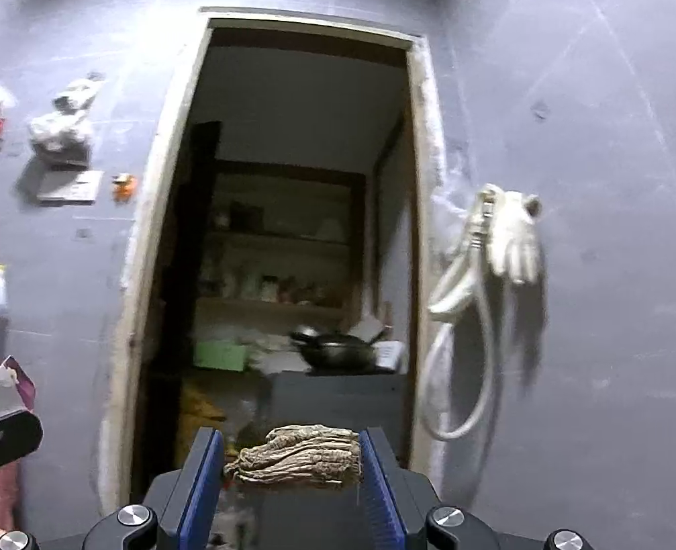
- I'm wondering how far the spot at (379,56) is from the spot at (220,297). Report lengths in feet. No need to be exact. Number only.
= 5
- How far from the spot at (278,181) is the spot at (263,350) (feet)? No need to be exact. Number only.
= 3
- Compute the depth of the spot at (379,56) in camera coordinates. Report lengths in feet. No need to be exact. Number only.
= 4
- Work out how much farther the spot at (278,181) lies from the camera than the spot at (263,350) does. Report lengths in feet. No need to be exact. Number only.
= 1
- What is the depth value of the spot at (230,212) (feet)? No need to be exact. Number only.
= 8
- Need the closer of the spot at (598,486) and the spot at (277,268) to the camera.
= spot at (598,486)
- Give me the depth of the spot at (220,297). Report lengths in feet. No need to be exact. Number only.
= 7
